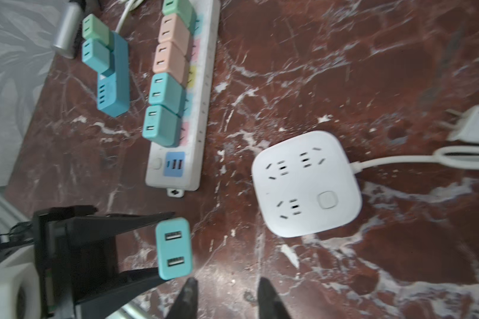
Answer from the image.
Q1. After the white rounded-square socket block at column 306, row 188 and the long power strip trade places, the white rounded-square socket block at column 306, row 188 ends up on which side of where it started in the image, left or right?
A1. Left

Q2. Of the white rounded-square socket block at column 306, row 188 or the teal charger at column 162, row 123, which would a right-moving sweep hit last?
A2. The white rounded-square socket block

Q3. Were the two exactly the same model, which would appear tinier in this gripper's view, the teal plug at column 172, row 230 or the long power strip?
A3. The long power strip

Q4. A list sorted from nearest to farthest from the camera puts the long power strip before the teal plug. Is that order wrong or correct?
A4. Wrong

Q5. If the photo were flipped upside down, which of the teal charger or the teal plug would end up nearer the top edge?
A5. The teal plug

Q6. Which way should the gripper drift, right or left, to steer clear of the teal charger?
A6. Right

